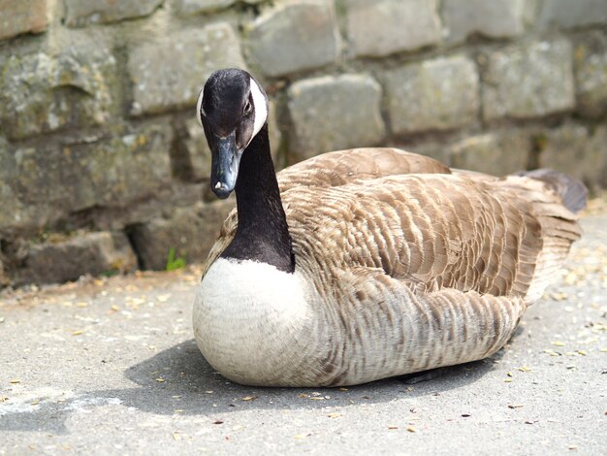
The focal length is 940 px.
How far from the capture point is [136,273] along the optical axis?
5.48 metres

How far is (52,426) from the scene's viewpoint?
11.4 feet

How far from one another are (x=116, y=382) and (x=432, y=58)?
10.2 feet

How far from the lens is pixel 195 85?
17.4 feet

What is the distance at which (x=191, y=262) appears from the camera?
222 inches

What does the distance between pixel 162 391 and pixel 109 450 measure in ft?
2.01

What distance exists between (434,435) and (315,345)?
595mm

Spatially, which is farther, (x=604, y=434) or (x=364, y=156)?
(x=364, y=156)

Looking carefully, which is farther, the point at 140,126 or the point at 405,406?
the point at 140,126

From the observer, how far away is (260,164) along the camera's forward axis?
155 inches

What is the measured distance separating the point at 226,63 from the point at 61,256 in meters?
1.43

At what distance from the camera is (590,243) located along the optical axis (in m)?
5.95

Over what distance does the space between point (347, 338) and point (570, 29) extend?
11.7 feet

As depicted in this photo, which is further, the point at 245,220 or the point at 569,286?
the point at 569,286

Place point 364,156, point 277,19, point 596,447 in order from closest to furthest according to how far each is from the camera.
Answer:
point 596,447 → point 364,156 → point 277,19

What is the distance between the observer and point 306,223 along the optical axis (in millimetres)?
4086

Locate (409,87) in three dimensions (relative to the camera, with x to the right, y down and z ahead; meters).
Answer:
(0.67, -0.88, 5.93)

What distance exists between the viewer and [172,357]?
431 cm

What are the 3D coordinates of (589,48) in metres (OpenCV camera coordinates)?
(1.96, -1.23, 6.46)

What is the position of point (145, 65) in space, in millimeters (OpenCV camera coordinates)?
(-866, -893, 5176)

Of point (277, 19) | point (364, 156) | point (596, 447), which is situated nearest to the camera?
point (596, 447)

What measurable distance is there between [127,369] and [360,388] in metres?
1.03

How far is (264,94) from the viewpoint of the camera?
3.85 meters
